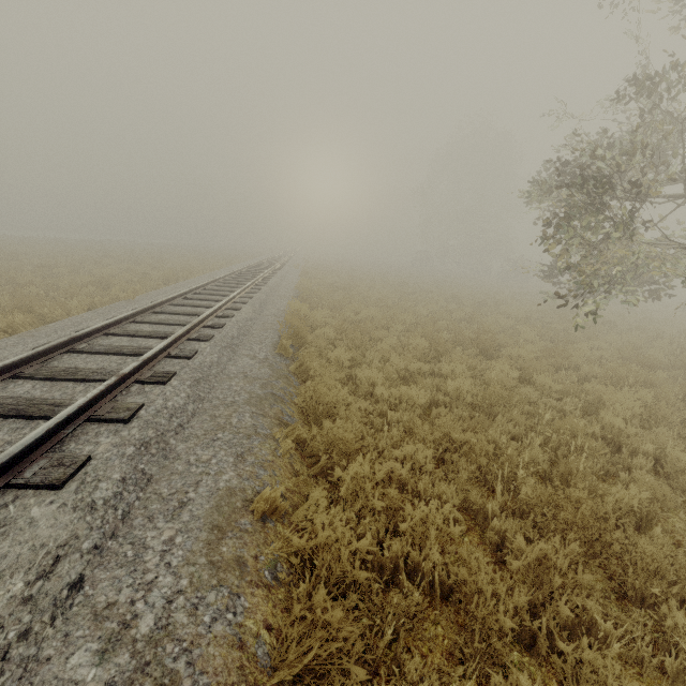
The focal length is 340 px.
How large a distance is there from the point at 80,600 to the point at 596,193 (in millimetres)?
9332

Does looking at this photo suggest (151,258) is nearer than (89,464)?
No

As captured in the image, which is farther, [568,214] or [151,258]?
[151,258]

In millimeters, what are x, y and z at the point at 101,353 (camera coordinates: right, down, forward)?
(-4063, 171, 5766)

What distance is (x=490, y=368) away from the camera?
8.14 metres

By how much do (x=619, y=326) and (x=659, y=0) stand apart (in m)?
11.5

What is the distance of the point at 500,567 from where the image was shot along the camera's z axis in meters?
3.35

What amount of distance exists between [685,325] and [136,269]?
2711 cm

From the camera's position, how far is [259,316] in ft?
33.6

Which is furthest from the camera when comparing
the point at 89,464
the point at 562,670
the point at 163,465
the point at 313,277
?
the point at 313,277

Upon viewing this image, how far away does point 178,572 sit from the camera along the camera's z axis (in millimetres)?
2432

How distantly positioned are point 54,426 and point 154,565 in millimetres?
1875

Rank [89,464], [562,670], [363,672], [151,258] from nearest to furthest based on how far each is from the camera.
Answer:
[363,672] → [562,670] → [89,464] → [151,258]

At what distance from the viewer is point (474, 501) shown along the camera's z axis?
3.88 metres

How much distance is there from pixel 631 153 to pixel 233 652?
9.90 m

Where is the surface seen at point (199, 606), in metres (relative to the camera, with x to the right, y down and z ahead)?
(-0.94, 1.74, 2.26)

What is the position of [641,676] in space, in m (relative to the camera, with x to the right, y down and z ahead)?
(2.23, 2.49, 2.56)

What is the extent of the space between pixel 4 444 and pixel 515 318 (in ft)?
52.4

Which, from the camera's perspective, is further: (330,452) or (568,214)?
(568,214)

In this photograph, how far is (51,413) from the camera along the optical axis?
3842 mm

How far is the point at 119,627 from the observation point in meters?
2.06

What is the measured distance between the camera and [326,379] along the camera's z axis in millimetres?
6277

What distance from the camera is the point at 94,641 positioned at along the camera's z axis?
6.49 feet
